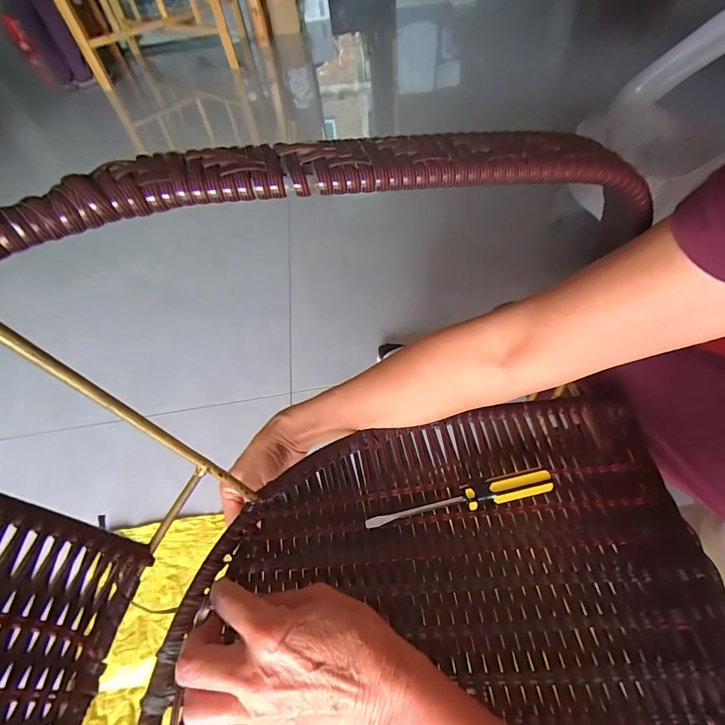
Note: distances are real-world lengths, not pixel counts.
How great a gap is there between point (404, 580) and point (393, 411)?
0.12 meters

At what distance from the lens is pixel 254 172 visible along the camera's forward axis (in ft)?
0.56

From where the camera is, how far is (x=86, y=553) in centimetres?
19.2

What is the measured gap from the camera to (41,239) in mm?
152

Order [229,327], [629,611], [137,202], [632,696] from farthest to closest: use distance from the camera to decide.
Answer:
[229,327] > [629,611] > [632,696] > [137,202]

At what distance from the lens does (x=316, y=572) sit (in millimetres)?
273

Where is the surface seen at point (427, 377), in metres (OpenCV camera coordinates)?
(0.052, 0.012, 0.293)

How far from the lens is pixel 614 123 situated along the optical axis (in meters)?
0.97

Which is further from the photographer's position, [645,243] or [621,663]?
[621,663]

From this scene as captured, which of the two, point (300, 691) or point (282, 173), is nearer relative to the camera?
point (282, 173)

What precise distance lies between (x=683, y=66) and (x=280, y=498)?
4.497 ft

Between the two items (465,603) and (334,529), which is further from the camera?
(334,529)

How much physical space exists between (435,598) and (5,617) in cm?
23.6

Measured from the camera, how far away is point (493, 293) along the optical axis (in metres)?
1.14

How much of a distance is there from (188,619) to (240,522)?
0.07 m

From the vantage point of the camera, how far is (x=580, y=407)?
13.05 inches

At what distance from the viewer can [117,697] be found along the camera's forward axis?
1.906ft

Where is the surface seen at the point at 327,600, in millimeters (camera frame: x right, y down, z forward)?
(-21, 145, 225)

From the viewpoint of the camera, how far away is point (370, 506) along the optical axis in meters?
0.30

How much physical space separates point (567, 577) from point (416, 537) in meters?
0.11

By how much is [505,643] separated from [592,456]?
160 mm

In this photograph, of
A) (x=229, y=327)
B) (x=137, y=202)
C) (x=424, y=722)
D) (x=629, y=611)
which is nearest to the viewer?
(x=137, y=202)

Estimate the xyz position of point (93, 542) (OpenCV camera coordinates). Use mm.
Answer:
(-143, 96, 196)
